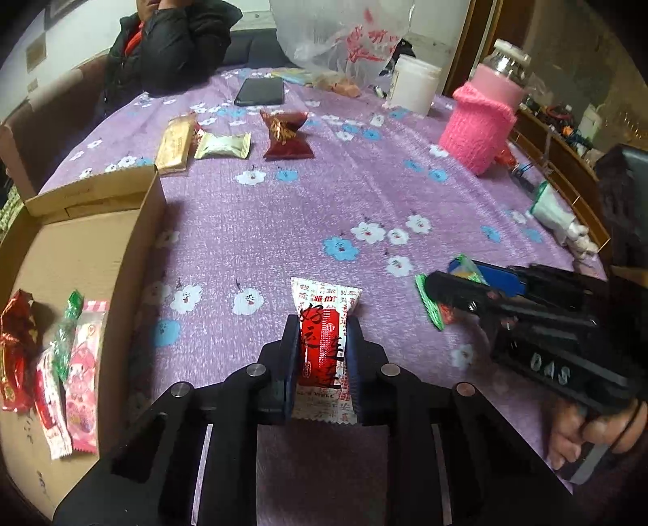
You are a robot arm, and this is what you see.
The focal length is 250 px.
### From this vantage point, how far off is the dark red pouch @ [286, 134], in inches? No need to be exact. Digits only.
8

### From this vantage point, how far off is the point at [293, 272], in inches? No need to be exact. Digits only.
6

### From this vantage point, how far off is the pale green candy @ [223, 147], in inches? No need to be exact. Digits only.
8

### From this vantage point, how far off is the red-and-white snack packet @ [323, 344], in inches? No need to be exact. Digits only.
4

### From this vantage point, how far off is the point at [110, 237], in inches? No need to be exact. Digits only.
6

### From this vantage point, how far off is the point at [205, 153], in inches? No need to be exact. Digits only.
8

